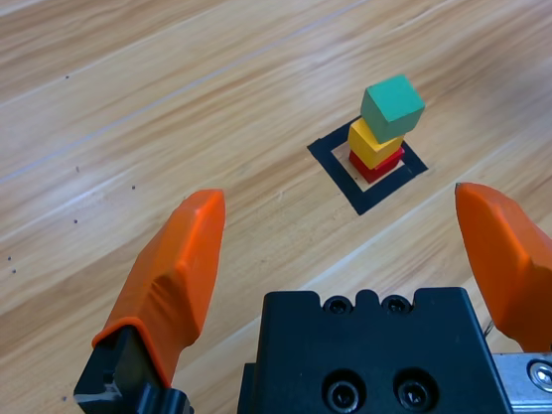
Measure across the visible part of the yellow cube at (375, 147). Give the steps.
Actual size ≈ 4.8 cm
Endpoints: (348, 135), (391, 154)
Size in the image = √((391 − 348)² + (154 − 135)²) = 47 px
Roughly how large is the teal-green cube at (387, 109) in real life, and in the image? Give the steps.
Actual size ≈ 5.2 cm
Endpoints: (367, 122), (416, 92)
Size in the image = √((416 − 367)² + (122 − 92)²) = 57 px
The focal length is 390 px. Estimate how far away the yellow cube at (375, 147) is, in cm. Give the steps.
Depth = focal length × actual size / size in the image = 390 × 4.8 / 47 = 39.8 cm
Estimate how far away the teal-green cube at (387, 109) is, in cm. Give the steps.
Depth = focal length × actual size / size in the image = 390 × 5.2 / 57 = 35.6 cm
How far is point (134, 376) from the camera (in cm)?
7.6
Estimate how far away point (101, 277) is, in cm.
39.0
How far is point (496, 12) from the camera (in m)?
0.563
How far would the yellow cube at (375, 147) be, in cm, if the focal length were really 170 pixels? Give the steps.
Depth = focal length × actual size / size in the image = 170 × 4.8 / 47 = 17.4 cm
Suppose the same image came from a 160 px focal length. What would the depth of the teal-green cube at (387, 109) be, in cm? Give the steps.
Depth = focal length × actual size / size in the image = 160 × 5.2 / 57 = 14.6 cm
